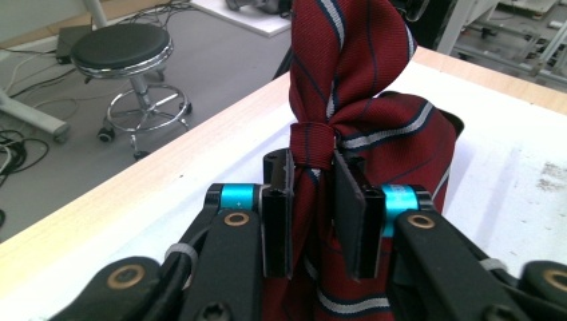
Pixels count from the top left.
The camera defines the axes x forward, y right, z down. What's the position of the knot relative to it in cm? (9.7, 0.9, -0.6)
